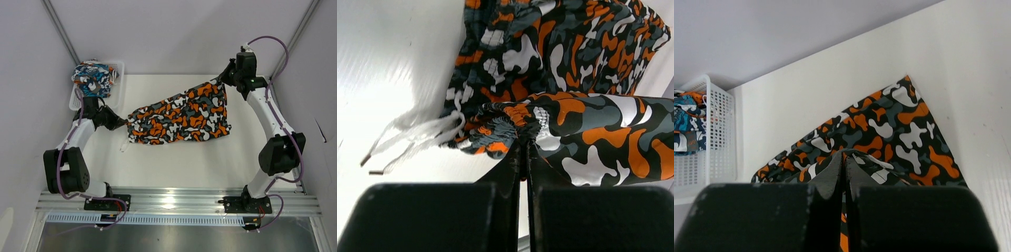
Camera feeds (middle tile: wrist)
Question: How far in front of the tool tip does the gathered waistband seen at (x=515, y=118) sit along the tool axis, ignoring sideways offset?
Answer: 9 millimeters.

